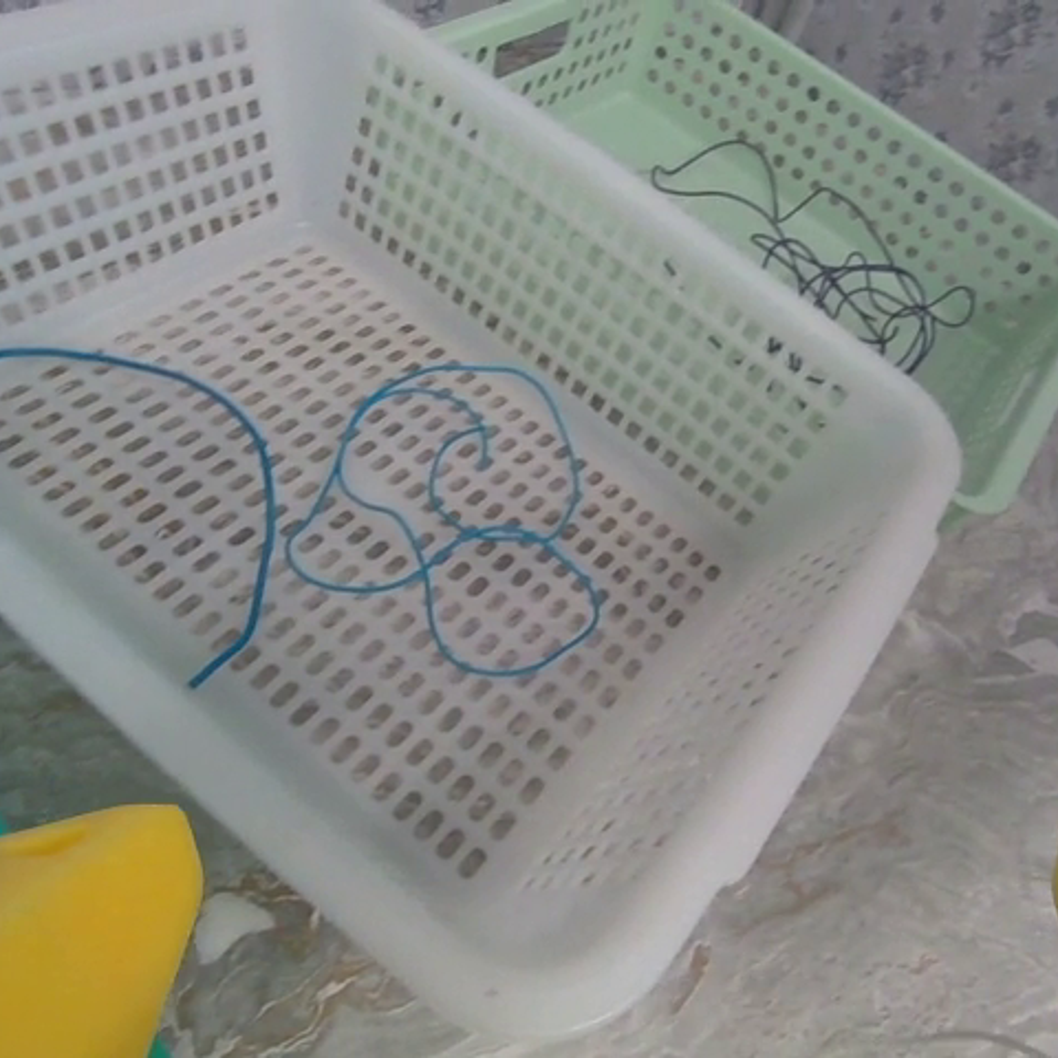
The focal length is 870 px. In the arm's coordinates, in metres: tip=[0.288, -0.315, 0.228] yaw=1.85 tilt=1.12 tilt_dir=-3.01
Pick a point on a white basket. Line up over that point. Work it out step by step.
White basket: pixel (285, 203)
Going straight down, the gripper lands at: (474, 1001)
Error right in the picture: about -0.113 m
Error up in the picture: about 0.336 m
Picture right, in the arm's axes = (cos(yaw), sin(yaw)) = (cos(1.85), sin(1.85)) = (-0.276, 0.961)
Picture up, in the arm's axes = (-sin(yaw), cos(yaw)) = (-0.961, -0.276)
Move = error right * picture right + error up * picture up = -0.113 * (-0.276, 0.961) + 0.336 * (-0.961, -0.276) = (-0.292, -0.201) m
New position = tip + move = (0.288, -0.315) + (-0.292, -0.201) = (-0.004, -0.516) m
Length of the move = sqrt((-0.292)^2 + (-0.201)^2) = 0.354 m
Lined up before the move (within 0.02 m)? 0.354 >= 0.02, so no
